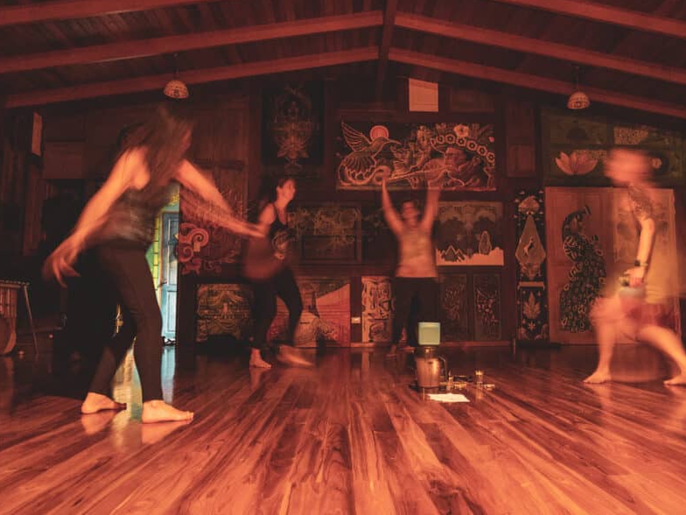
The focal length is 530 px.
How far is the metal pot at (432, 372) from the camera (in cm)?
319.9
